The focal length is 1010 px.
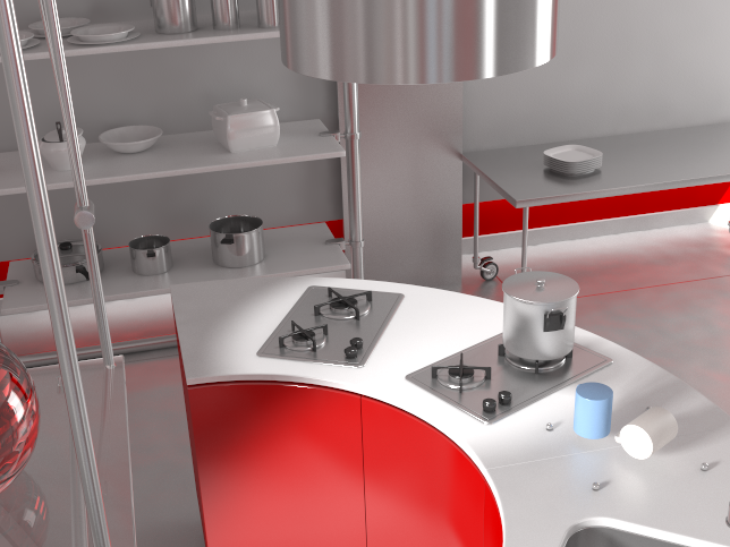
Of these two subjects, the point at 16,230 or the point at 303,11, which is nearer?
the point at 303,11

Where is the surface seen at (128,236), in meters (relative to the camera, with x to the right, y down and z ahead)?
(-1.11, -0.18, 4.68)

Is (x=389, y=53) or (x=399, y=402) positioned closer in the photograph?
(x=389, y=53)

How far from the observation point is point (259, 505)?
274cm

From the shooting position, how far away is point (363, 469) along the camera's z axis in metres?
2.60

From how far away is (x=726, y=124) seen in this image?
5153 mm

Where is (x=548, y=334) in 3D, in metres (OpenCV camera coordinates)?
(0.45, 0.15, 2.47)

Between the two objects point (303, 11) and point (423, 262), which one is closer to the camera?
point (303, 11)

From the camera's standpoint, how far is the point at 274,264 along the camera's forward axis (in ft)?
14.4

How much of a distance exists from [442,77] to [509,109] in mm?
2889

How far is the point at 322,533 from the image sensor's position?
275 cm

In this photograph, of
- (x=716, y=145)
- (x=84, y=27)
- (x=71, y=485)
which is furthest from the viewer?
(x=716, y=145)

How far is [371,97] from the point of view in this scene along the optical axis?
464cm

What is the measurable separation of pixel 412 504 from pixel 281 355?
515mm

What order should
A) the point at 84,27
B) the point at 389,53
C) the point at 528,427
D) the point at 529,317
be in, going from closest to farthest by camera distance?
the point at 389,53 → the point at 528,427 → the point at 529,317 → the point at 84,27

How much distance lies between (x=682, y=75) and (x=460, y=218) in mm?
1313

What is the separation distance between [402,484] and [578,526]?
0.62m

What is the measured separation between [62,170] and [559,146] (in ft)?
7.27

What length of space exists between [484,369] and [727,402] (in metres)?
1.92

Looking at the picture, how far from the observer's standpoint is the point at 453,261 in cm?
508

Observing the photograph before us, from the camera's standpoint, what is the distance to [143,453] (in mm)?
3815

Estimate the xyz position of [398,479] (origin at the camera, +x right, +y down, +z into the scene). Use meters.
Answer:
(0.08, 0.52, 2.53)

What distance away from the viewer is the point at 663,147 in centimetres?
483
